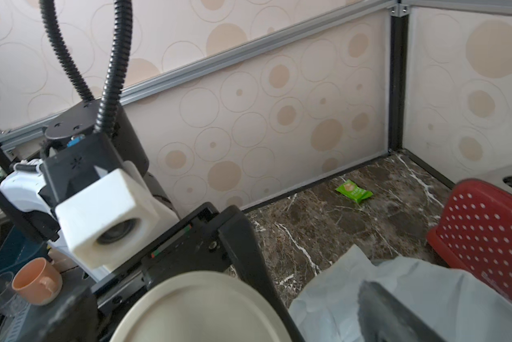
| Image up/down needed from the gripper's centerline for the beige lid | down |
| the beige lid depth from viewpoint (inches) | 4 |
